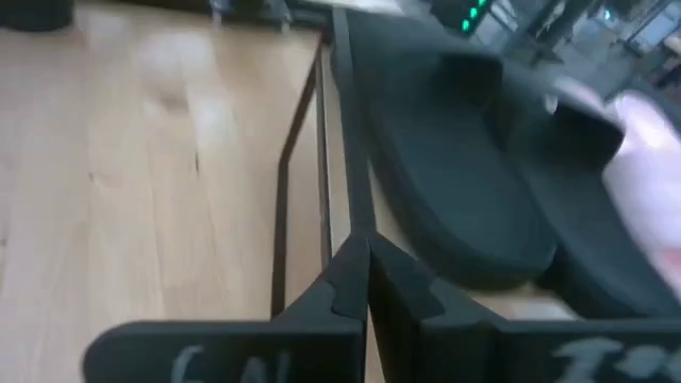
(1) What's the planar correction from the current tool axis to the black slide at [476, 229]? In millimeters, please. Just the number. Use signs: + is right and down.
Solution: [+56, +20]
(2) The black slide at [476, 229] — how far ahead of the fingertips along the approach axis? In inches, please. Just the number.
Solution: 2.2
